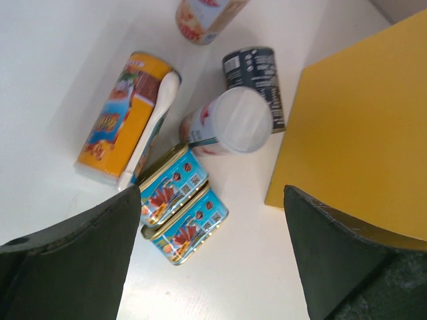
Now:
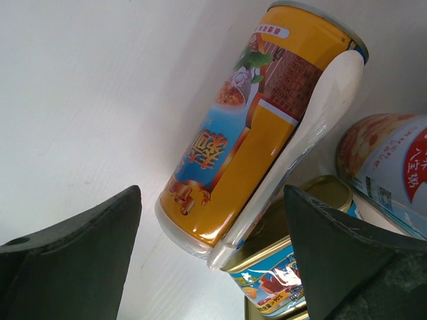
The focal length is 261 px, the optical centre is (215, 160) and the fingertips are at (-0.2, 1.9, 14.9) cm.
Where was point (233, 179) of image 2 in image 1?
[126, 134]
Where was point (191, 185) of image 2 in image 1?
[101, 142]
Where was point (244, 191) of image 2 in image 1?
[133, 140]
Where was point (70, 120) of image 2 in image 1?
out of view
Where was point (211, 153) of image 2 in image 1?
[111, 123]
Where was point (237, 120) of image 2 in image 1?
[123, 105]
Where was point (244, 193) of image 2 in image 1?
[133, 141]
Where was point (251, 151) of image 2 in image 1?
[133, 119]
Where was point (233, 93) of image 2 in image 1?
[119, 93]
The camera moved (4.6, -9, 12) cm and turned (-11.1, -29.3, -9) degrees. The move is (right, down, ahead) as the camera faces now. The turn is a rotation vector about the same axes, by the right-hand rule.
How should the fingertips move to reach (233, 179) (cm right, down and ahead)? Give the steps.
Same point in image 1: (126, 134)
Lens distortion: small
Without the rotation = (126, 134) rotated by (11.1, 29.3, 9) degrees = (272, 79)
Disparity in y = 79 - 179 = -100 px
Pixels from centre = 79 - 160 = -81 px
Depth = (focal length × move down - pixels from centre × move ahead) / disparity = (261 × (-9) - (-81) × 12) / (-100) = (-2349 - (-972)) / (-100) = -1377 / (-100) = 13.8 cm
Right of the camera = (x - centre x) × depth / focal length = (233 - 215) × 13.8 / 261 = 1.0 cm
Down from the camera = (y - centre y) × depth / focal length = (179 - 160) × 13.8 / 261 = 1.0 cm
Offset = (right, down, depth) - fingertips = (1.0, 1.0, 13.8) - (-0.2, 1.9, 14.9) = (1.2, -0.9, -1.1) cm
Between the fingers? maybe
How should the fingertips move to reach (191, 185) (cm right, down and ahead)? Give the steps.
Same point in image 1: (101, 142)
Lens distortion: small
Without the rotation = (101, 142) rotated by (11.1, 29.3, 9) degrees = (248, 86)
Disparity in y = 86 - 185 = -99 px
Pixels from centre = 86 - 160 = -74 px
Depth = (focal length × move down - pixels from centre × move ahead) / disparity = (261 × (-9) - (-74) × 12) / (-99) = (-2349 - (-888)) / (-99) = -1461 / (-99) = 14.8 cm
Right of the camera = (x - centre x) × depth / focal length = (191 - 215) × 14.8 / 261 = -1.4 cm
Down from the camera = (y - centre y) × depth / focal length = (185 - 160) × 14.8 / 261 = 1.4 cm
Offset = (right, down, depth) - fingertips = (-1.4, 1.4, 14.8) - (-0.2, 1.9, 14.9) = (-1.2, -0.5, -0.1) cm
Between the fingers? yes
